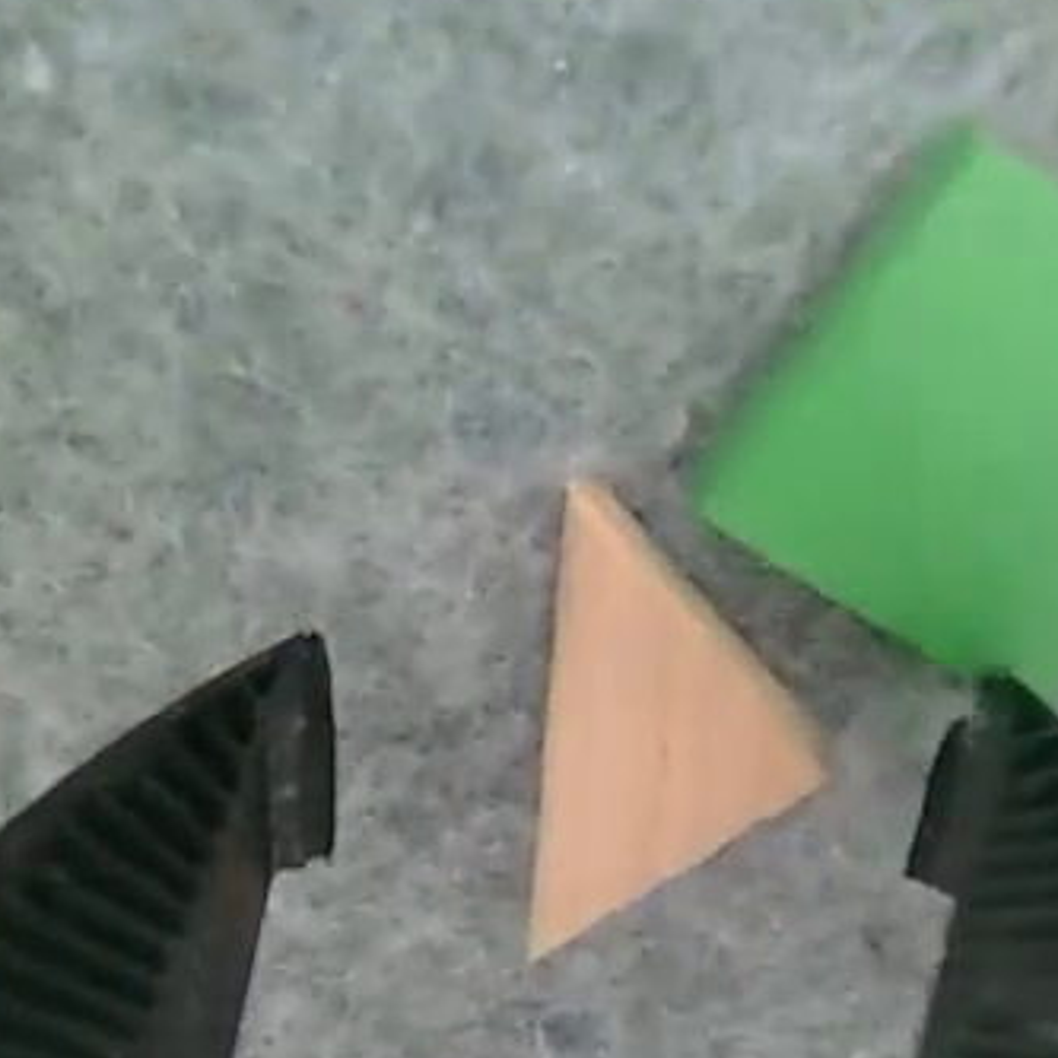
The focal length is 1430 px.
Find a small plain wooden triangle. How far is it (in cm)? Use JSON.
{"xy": [652, 722], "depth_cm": 12.7}
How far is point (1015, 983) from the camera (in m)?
0.09
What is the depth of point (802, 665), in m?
0.13
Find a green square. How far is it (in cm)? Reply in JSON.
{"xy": [1018, 408], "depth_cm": 11.1}
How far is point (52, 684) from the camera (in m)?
0.14
